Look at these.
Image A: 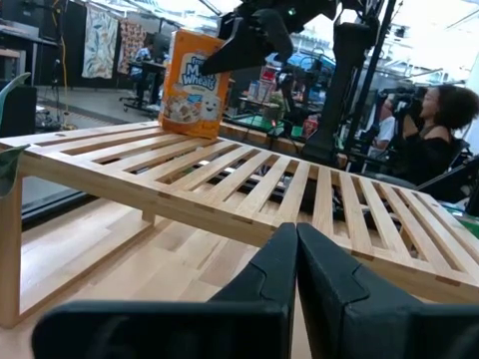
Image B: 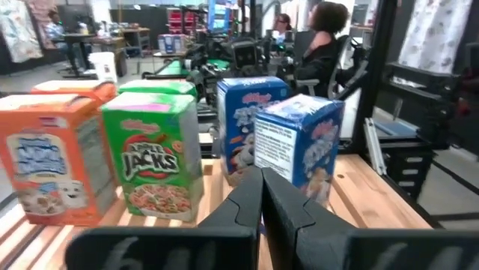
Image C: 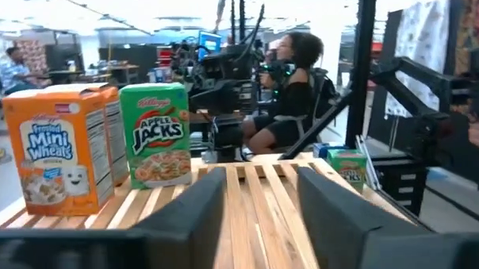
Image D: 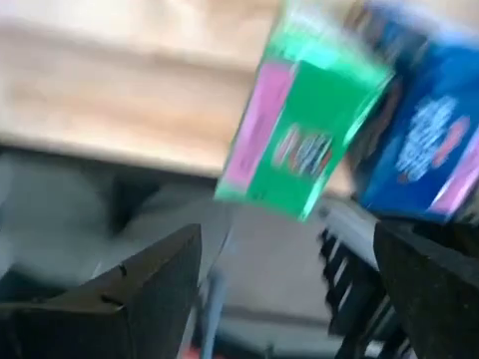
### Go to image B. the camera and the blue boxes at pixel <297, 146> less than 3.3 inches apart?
Nope.

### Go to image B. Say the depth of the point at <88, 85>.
Close to 10.1 inches.

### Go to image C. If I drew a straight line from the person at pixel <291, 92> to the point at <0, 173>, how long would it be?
It's about 118.3 inches.

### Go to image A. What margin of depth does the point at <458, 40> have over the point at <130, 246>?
The point at <458, 40> sits 138.7 inches further back.

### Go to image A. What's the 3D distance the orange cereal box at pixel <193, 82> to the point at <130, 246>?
I get 9.6 inches.

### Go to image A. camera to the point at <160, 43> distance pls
The depth is 187.1 inches.

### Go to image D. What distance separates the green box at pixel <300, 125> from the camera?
Somewhere near 4.6 inches.

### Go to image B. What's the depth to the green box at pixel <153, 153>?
It's roughly 8.4 inches from the lens.

